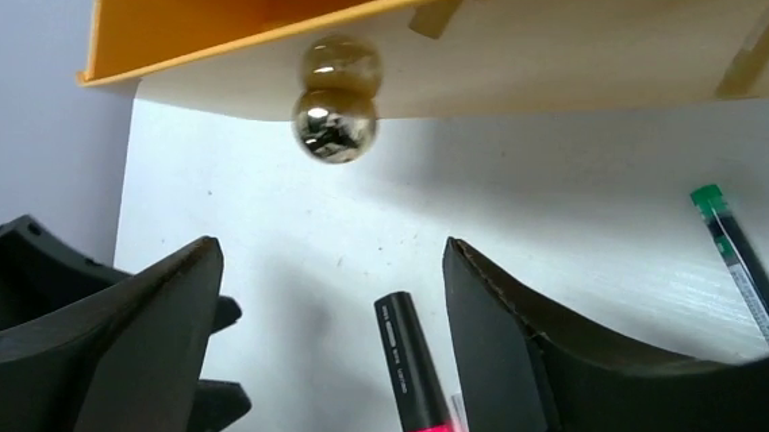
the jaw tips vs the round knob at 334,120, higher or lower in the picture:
lower
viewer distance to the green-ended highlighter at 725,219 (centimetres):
18.5
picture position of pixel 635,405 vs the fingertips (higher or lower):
lower
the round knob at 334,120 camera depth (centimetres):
13.8
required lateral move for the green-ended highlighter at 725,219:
right
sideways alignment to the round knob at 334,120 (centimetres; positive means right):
+0.1
